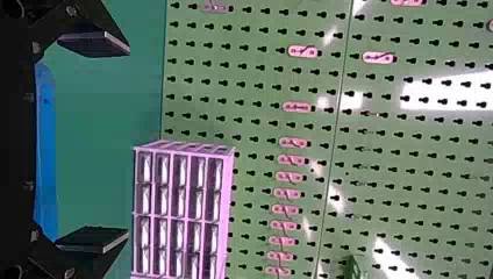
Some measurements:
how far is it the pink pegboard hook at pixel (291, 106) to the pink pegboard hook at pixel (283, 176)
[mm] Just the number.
200
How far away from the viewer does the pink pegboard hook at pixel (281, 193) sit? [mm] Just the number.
732
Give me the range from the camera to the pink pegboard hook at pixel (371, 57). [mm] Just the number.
667
